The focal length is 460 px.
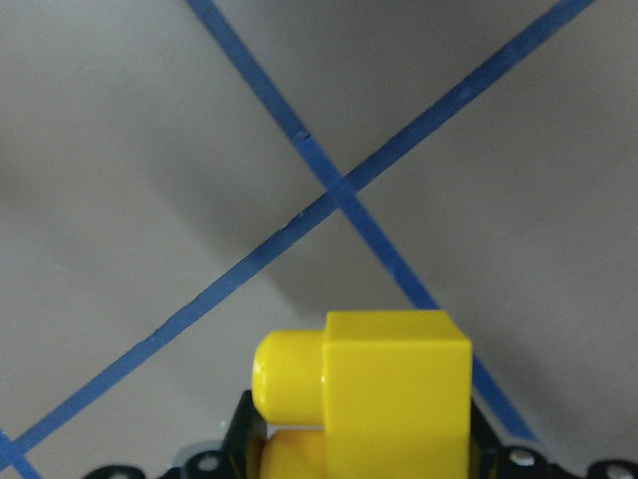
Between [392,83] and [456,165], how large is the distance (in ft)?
0.161

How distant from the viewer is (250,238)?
23.3 cm

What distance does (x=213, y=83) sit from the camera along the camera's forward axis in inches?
8.76

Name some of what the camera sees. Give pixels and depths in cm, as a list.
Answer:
- yellow brick [384,389]: 12.8 cm

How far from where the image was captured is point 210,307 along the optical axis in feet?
0.788

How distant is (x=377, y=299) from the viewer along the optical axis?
0.767 feet

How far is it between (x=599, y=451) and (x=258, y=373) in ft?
0.666

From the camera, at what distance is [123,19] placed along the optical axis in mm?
221

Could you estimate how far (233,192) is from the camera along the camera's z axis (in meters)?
0.230

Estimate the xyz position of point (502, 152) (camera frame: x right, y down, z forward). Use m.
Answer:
(0.086, -0.042, 0.219)

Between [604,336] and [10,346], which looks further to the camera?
[10,346]

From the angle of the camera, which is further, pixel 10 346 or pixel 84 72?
pixel 10 346

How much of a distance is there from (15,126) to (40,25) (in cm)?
5.1

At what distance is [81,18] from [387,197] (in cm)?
17.1

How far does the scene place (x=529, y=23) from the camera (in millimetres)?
209

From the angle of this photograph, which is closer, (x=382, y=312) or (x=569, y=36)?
(x=382, y=312)

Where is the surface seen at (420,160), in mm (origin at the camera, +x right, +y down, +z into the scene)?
(47, -39, 222)

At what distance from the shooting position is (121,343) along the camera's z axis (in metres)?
0.247
